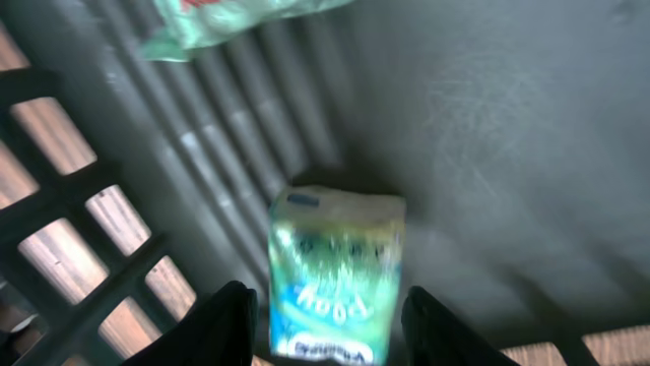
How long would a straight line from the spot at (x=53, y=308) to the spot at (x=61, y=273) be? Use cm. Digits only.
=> 1.0
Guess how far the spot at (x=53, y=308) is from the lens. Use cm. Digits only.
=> 9.8
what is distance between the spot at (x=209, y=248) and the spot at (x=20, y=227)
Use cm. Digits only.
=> 7.0
